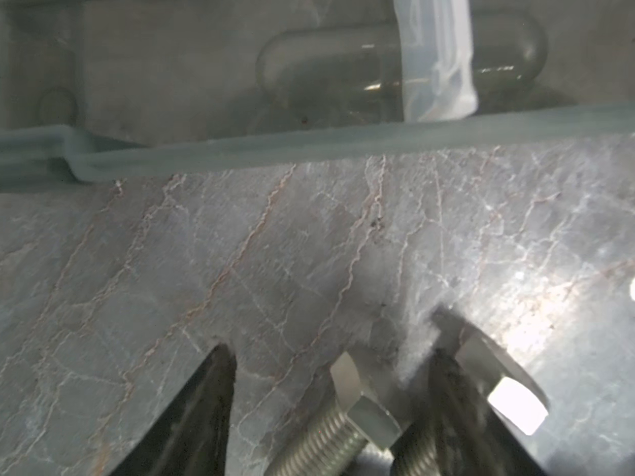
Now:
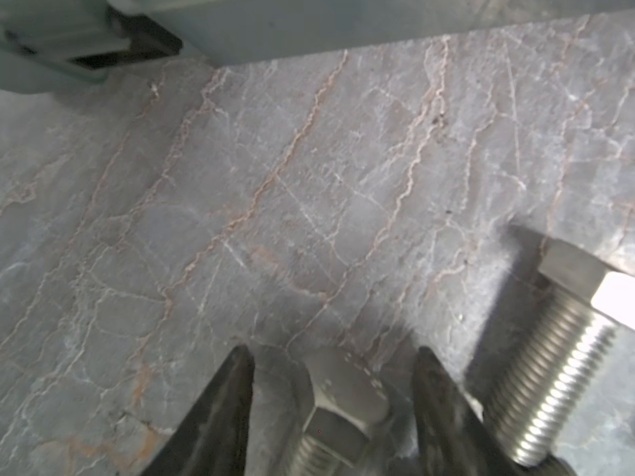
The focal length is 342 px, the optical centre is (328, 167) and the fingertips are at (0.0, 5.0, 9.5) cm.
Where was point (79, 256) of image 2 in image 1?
[42, 341]
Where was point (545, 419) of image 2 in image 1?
out of view
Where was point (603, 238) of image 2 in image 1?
[510, 329]
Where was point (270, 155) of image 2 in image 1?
[226, 249]
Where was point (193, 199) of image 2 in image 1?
[153, 288]
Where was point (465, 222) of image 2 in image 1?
[397, 314]
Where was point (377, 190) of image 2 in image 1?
[322, 284]
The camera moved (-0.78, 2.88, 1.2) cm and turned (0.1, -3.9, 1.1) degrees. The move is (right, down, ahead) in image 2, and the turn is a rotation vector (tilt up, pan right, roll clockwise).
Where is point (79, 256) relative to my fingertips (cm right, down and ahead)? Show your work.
Same point in image 1: (42, 341)
Lens distortion: small
Without the rotation = (42, 341) rotated by (-0.1, 3.9, -1.1) degrees = (82, 338)
Parallax in y = 338 − 256 = 82 px
Pixels from centre = 338 − 167 = 171 px
Depth = (focal length × move down − pixels from centre × move ahead) / parallax = (342 × 2.88 − 171 × 1.2) / 82 = (984.96 − 205.2) / 82 = 779.76 / 82 = 9.5 cm
Right of the camera ≈ -7.0 cm
Down from the camera ≈ 2.3 cm
From the fingertips = (right, down, depth) − fingertips = (-7.0, 2.3, 9.5) − (0.0, 5.0, 9.5) = (-7.0, -2.7, 0.0) cm
Between the fingers? no
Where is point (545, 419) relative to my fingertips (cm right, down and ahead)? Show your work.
Same point in image 1: out of view, so can't triangulate
Depth by eye ≈ 8.0 cm
Right of the camera ≈ 5.1 cm
Down from the camera ≈ 5.5 cm
From the fingertips = (right, down, depth) − fingertips = (5.1, 5.5, 8.0) − (0.0, 5.0, 9.5) = (5.1, 0.5, -1.5) cm
Between the fingers? no
